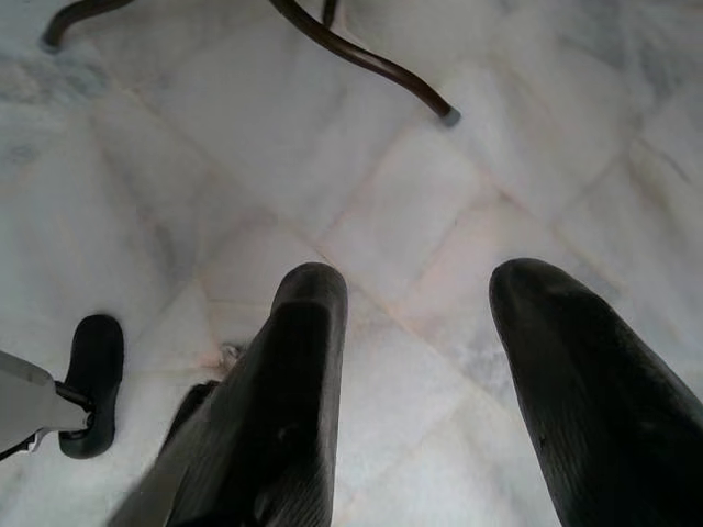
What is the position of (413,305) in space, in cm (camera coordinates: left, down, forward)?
(-8.8, 6.8, 64.3)

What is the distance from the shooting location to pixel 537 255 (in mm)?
652

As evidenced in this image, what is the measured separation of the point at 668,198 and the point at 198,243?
0.700m

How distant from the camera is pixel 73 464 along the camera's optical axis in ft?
1.977

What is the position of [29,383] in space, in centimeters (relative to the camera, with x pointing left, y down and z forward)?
(30.0, 11.6, 41.1)

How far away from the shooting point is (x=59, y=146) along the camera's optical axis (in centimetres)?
64.1

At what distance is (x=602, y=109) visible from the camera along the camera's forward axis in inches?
27.08

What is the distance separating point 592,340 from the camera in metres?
0.067

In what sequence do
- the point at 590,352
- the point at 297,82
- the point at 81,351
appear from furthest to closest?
the point at 297,82
the point at 81,351
the point at 590,352

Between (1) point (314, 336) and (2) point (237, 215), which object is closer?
(1) point (314, 336)

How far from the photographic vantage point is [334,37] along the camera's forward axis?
1.803 feet

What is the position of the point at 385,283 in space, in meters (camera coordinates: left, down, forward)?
(-0.047, 0.037, 0.644)

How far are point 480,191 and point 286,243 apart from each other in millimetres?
296

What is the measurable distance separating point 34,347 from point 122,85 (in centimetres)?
39.5

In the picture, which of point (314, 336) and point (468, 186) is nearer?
point (314, 336)

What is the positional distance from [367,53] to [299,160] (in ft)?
0.574

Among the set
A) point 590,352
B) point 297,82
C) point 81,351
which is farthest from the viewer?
point 297,82

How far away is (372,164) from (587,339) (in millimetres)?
607

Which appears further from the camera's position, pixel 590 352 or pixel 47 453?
pixel 47 453

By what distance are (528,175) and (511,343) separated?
633 mm

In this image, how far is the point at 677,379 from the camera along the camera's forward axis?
0.205ft

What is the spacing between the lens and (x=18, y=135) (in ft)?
2.102

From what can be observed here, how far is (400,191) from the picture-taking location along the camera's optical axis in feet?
2.147
